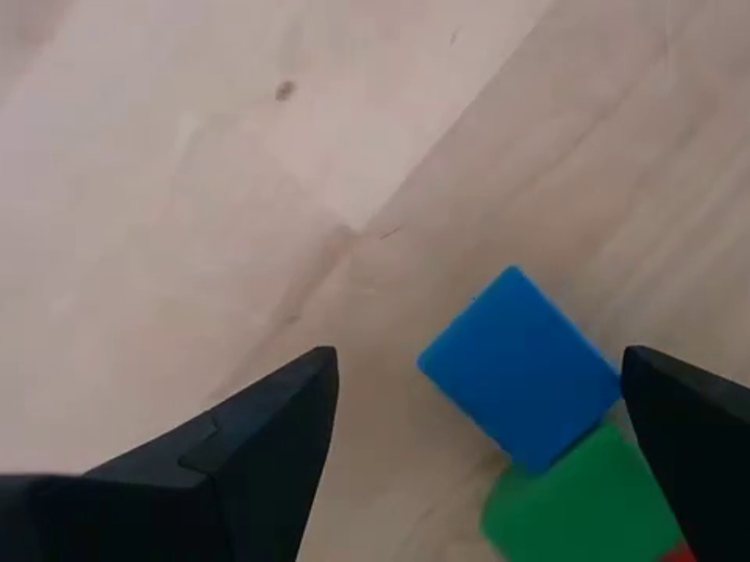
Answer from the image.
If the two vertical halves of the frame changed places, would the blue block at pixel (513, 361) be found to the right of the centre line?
No.
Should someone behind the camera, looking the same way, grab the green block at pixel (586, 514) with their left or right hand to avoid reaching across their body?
Right.
